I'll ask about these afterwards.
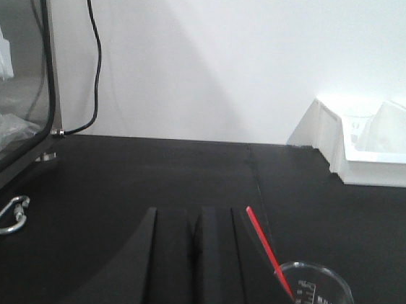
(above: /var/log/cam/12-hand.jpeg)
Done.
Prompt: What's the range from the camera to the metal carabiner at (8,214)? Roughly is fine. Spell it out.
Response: Nineteen inches

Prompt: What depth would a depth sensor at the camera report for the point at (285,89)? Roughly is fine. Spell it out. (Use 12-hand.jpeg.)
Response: Thirty-one inches

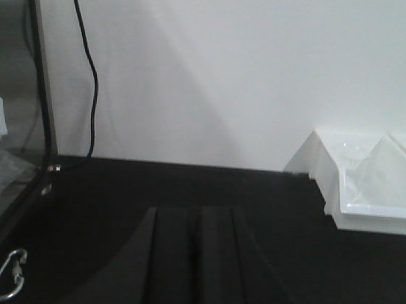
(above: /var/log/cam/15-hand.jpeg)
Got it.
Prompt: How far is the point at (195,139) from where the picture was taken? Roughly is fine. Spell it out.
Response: Thirty-two inches

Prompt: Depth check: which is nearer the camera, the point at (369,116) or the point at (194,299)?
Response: The point at (194,299)

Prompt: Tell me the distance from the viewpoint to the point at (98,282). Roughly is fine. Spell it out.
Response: Three inches

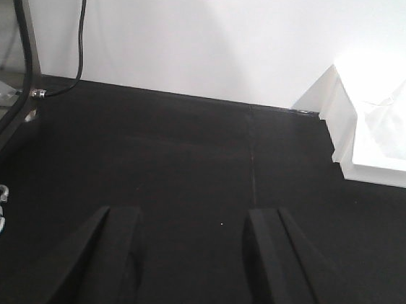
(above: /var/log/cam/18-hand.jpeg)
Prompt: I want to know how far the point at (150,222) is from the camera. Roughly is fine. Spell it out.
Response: Nineteen inches

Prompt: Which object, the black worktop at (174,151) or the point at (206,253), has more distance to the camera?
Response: The black worktop at (174,151)

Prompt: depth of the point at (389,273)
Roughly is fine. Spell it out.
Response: Nineteen inches

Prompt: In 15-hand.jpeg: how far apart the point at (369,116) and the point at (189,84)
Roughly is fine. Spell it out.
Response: Fifteen inches

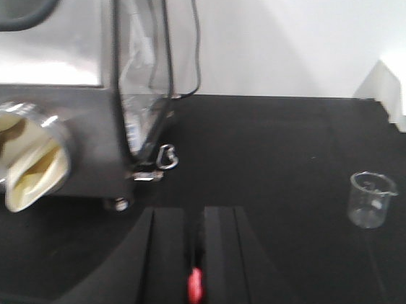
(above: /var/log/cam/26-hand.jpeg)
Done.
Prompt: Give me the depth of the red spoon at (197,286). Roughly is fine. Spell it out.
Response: Three inches

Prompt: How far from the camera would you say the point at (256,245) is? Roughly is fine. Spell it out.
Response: Four inches

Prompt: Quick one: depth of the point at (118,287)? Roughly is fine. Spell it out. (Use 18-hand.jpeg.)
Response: Three inches

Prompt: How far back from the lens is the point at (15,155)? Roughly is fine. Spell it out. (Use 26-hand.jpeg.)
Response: Twenty-three inches

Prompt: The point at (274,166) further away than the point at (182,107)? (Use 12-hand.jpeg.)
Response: No

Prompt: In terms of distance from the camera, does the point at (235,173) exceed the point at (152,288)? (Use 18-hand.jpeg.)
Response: Yes

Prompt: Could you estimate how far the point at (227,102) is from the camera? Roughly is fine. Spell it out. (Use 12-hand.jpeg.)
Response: Thirty-two inches

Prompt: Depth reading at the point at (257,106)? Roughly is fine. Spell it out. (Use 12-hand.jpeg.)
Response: Thirty-two inches

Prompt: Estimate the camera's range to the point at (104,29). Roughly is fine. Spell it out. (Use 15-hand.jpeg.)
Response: Twenty-eight inches

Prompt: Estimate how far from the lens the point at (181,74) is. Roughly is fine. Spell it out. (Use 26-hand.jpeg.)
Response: Forty-two inches

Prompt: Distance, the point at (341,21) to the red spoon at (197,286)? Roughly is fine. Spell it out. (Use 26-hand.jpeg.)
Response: Thirty-nine inches

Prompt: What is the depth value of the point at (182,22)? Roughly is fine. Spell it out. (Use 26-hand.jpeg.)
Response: Thirty-nine inches

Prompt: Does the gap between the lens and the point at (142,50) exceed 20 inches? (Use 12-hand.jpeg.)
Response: Yes

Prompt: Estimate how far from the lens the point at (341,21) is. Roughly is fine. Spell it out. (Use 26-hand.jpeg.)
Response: Thirty-six inches

